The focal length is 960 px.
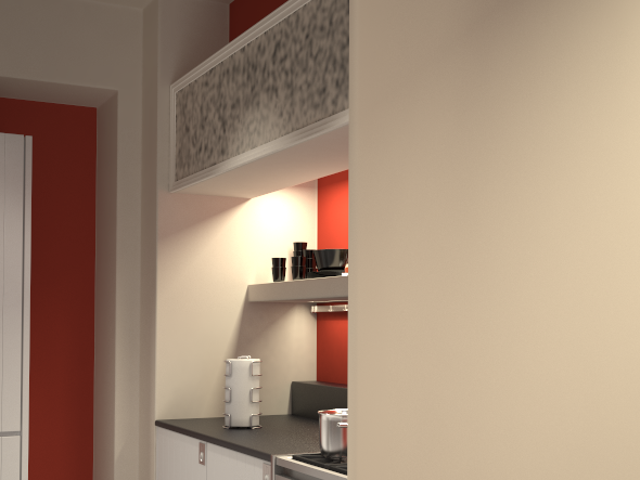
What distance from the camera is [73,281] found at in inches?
197

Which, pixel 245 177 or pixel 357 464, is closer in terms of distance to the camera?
pixel 357 464

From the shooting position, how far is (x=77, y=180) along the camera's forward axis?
506 cm

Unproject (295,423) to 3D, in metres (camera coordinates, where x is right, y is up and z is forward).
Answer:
(-0.11, -0.82, 4.27)

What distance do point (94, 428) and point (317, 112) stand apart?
8.33 feet

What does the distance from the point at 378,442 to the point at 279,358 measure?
174 inches

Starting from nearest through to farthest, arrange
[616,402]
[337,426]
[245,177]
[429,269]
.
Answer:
1. [616,402]
2. [429,269]
3. [337,426]
4. [245,177]

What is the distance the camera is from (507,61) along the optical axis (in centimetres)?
27

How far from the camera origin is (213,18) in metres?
4.70

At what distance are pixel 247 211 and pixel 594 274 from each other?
4.49 meters

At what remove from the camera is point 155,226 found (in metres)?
4.51

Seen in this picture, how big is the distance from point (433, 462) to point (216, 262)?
435cm

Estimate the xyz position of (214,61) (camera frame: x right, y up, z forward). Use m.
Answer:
(-0.44, 0.74, 4.07)

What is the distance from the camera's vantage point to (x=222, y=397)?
457cm

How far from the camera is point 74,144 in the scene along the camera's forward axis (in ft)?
16.6

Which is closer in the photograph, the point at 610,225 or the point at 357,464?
the point at 610,225

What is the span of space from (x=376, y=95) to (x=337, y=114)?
271cm

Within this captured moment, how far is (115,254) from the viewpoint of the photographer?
4693 mm

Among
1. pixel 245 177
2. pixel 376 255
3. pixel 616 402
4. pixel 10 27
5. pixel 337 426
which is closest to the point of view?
pixel 616 402

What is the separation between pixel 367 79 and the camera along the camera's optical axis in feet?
1.14

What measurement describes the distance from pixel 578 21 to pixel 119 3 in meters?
4.76

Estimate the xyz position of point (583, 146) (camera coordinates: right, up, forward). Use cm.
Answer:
(7, 2, 24)
